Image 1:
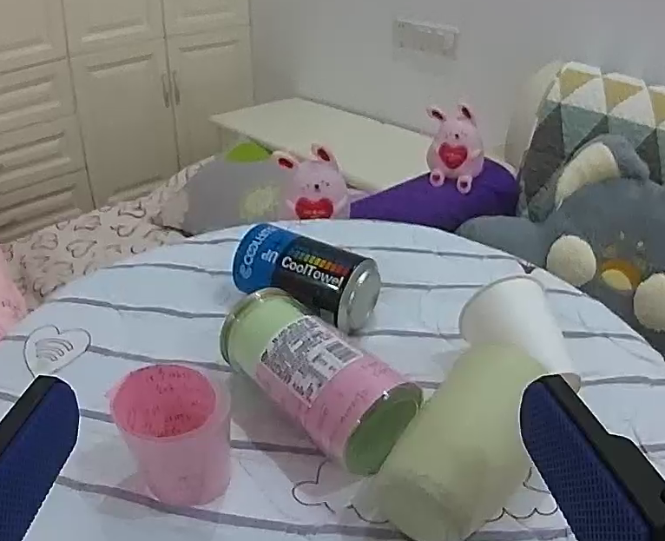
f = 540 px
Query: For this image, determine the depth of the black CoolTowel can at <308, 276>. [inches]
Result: 16.2
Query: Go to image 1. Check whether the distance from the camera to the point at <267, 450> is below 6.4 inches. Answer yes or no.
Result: No
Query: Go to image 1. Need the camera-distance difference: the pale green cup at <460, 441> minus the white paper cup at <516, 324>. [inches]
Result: -3.5
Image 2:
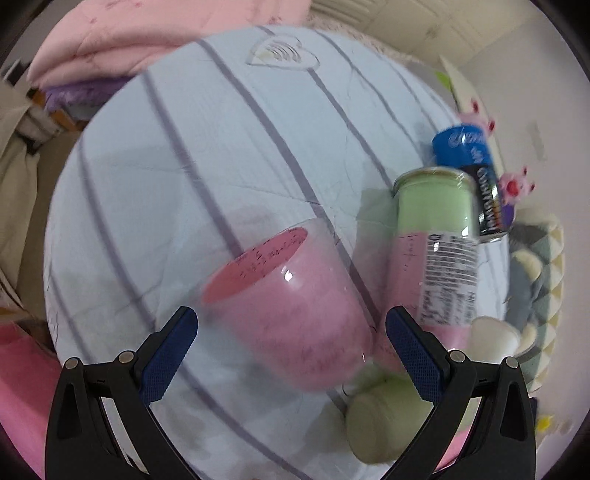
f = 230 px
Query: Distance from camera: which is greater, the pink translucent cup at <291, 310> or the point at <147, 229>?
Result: point at <147, 229>
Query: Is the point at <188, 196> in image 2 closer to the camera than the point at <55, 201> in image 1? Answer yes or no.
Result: Yes
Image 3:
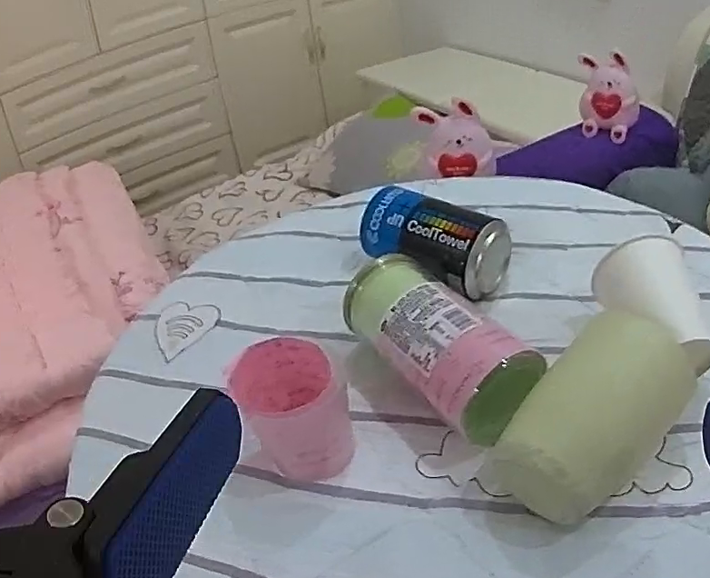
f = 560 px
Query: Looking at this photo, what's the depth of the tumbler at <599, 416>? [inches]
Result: 9.6
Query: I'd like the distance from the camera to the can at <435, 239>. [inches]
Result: 16.1
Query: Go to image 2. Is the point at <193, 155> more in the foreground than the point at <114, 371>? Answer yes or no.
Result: No
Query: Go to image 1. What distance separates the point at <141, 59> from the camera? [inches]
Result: 71.9
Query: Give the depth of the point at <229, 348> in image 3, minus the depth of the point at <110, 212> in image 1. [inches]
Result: -43.4
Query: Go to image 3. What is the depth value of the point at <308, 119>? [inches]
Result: 83.5
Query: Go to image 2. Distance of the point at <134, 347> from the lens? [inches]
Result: 4.0
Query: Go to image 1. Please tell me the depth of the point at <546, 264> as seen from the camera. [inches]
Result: 35.0
